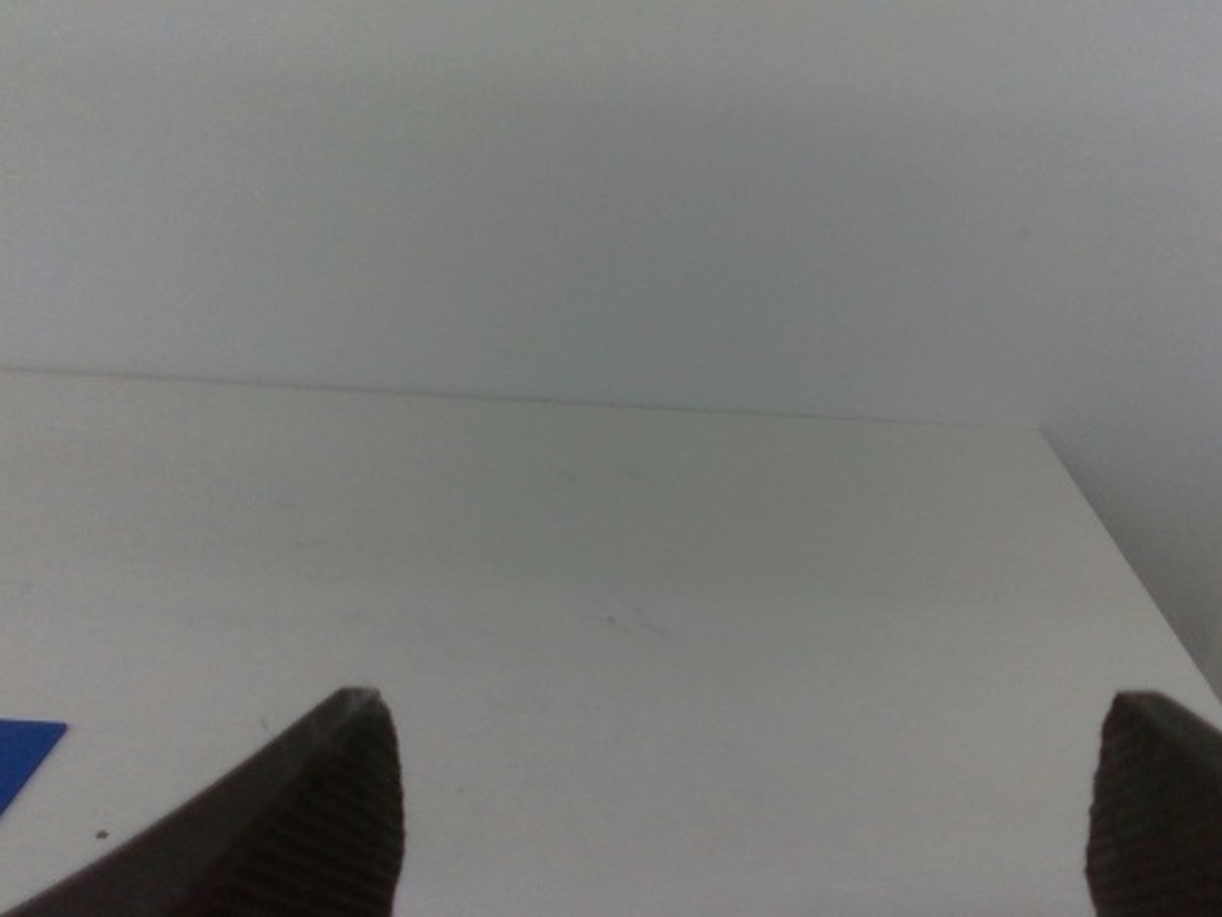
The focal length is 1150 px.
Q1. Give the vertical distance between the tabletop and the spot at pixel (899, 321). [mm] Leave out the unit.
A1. 62

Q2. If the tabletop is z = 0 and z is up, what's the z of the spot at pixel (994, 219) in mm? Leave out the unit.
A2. 123

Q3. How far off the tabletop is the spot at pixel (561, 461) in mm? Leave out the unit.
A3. 0

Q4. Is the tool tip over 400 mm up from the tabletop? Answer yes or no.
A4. no

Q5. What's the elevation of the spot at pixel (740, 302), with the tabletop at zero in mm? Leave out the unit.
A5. 68

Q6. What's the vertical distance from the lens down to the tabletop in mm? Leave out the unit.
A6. 249

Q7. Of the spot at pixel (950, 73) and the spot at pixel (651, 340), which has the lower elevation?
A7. spot at pixel (651, 340)

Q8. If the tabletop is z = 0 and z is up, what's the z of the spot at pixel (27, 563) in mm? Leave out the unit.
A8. 0

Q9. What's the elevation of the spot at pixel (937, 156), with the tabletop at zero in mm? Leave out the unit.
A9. 154

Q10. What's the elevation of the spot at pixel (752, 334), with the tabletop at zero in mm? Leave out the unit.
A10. 49

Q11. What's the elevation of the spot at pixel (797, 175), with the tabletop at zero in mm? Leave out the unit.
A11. 140

